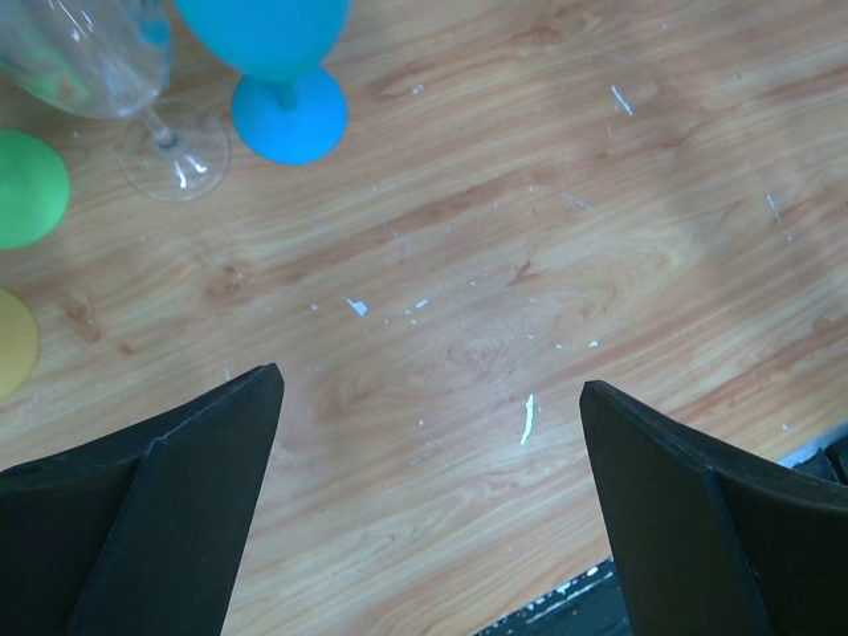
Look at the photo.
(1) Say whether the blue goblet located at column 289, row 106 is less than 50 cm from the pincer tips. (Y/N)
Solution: Y
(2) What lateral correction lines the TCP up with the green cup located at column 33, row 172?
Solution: 9.7 in left
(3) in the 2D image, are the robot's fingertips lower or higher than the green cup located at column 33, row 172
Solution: lower
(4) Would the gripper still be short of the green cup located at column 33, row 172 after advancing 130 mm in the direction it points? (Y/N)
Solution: Y
